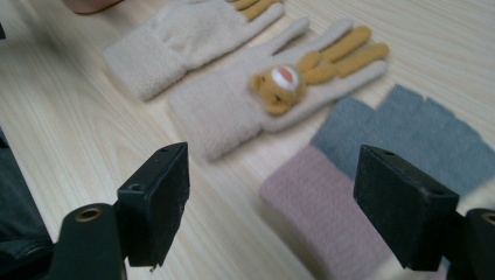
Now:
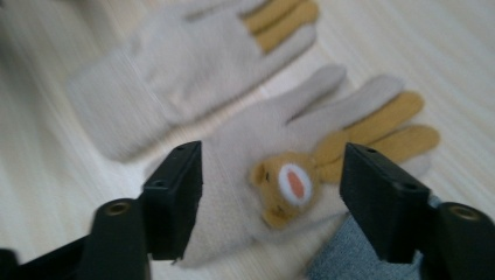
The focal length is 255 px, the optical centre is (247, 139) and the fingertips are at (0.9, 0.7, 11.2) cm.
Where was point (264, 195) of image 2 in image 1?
[264, 94]
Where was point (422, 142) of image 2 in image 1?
[377, 52]
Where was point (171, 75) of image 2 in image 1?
[182, 34]
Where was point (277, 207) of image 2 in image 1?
[274, 97]
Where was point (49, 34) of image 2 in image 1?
[83, 32]
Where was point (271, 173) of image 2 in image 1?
[266, 76]
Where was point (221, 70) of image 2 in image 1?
[218, 31]
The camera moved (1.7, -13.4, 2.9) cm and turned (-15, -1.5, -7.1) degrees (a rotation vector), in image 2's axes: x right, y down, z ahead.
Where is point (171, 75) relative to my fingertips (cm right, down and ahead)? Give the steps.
Same point in image 1: (182, 34)
Lens distortion: small
Corrected for the turn = (182, 34) rotated by (15, 1.5, 7.1) degrees = (199, -63)
Parallax in y = -63 - 75 = -138 px
Pixels from centre = -63 - 139 = -202 px
Depth = (focal length * move down - pixels from centre * move ahead) / parallax = (255 * (-13.4) - (-202) * 2.9) / (-138) = (-3417 - (-585.8)) / (-138) = -2831.2 / (-138) = 20.5 cm
Right of the camera = (x - centre x) * depth / focal length = (171 - 247) * 20.5 / 255 = -6.1 cm
Down from the camera = (y - centre y) * depth / focal length = (75 - 139) * 20.5 / 255 = -5.1 cm
Offset = (right, down, depth) - fingertips = (-6.1, -5.1, 20.5) - (0.9, 0.7, 11.2) = (-7.0, -5.8, 9.3) cm
Between the fingers? no
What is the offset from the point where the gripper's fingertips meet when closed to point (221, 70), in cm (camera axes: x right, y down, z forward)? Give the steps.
Same point in image 1: (218, 31)
Lens distortion: small
Corrected for the turn = (218, 31) rotated by (15, 1.5, 7.1) degrees = (241, -62)
Parallax in y = -62 - 70 = -132 px
Pixels from centre = -62 - 139 = -201 px
Depth = (focal length * move down - pixels from centre * move ahead) / parallax = (255 * (-13.4) - (-201) * 2.9) / (-132) = (-3417 - (-582.9)) / (-132) = -2834.1 / (-132) = 21.5 cm
Right of the camera = (x - centre x) * depth / focal length = (221 - 247) * 21.5 / 255 = -2.2 cm
Down from the camera = (y - centre y) * depth / focal length = (70 - 139) * 21.5 / 255 = -5.8 cm
Offset = (right, down, depth) - fingertips = (-2.2, -5.8, 21.5) - (0.9, 0.7, 11.2) = (-3.1, -6.5, 10.3) cm
Between the fingers? no
